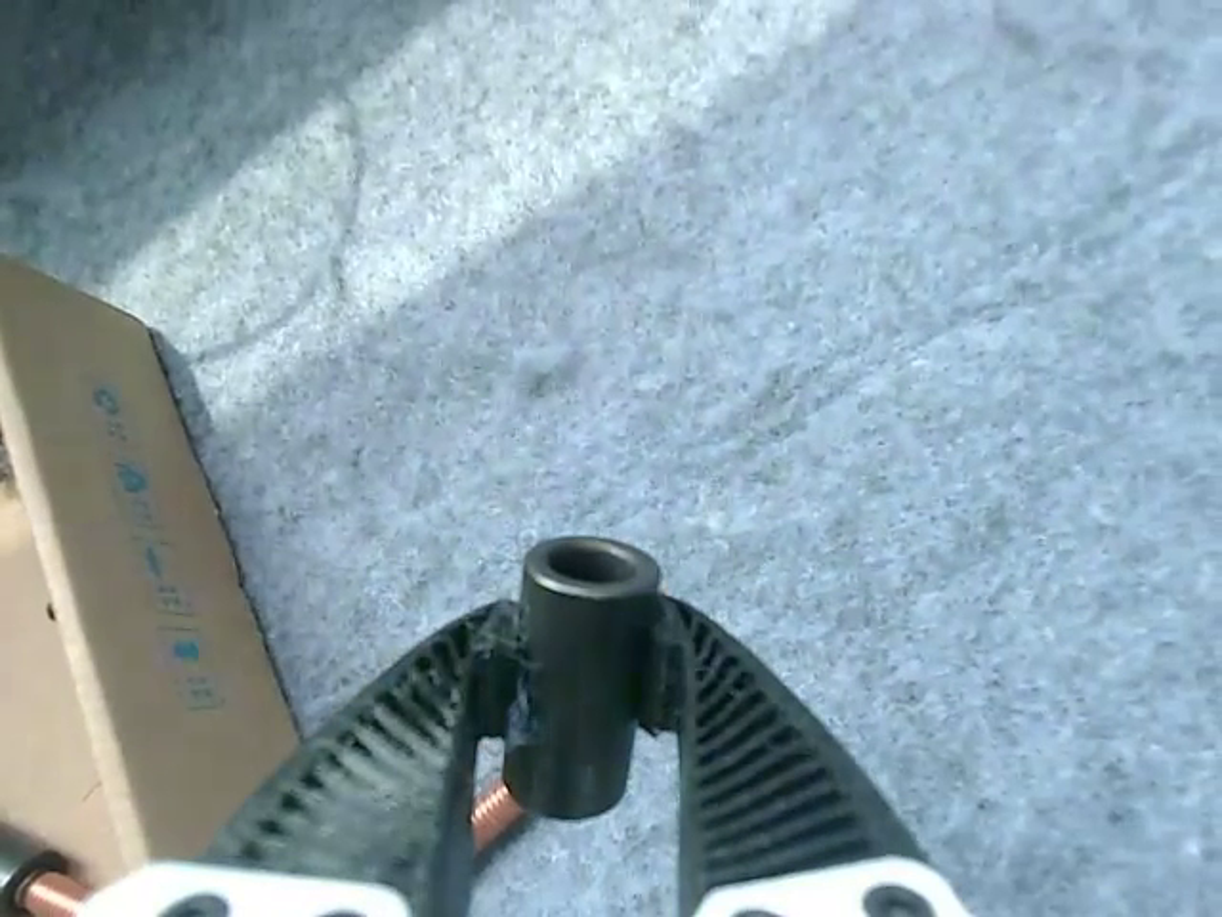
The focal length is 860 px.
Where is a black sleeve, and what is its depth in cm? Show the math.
Location: (577, 698)
Endpoints: (564, 818), (603, 539)
Span in the image = √((603 - 564)² + (818 - 539)²) = 282 px
Real span ≈ 3.7 cm
Distance = focal length × real span / span in the image = 860 × 3.7 / 282 = 11.3 cm
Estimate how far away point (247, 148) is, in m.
0.243
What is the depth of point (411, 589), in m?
0.202
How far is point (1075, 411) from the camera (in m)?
0.167
